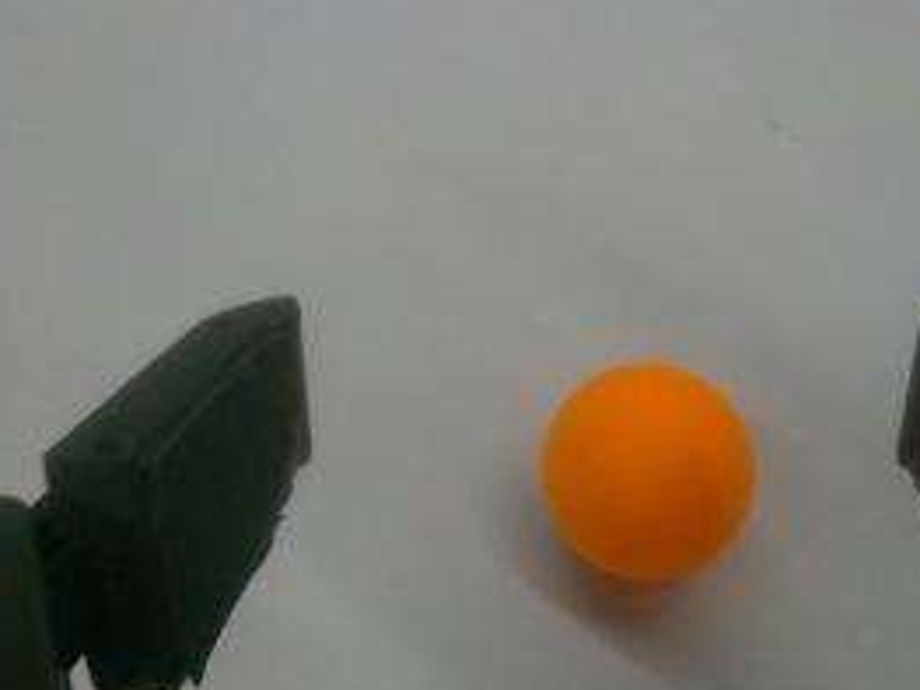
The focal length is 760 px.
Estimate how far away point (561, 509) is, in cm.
14.0
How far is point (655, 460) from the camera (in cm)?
13.5
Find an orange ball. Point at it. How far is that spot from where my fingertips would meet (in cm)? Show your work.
Where the fingertips would meet: pixel (593, 331), depth: about 11.2 cm
Orange ball: pixel (652, 474), depth: about 13.5 cm
Forward = object depth - fingertip depth = 13.5 - 11.2 = 2.3 cm
Right of the fingertips: about 1.2 cm
Down from the fingertips: about 2.7 cm
Distance = sqrt(forward^2 + right^2 + down^2) = sqrt(2.3^2 + 1.2^2 + 2.7^2) = 3.7 cm
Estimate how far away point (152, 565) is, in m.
0.063
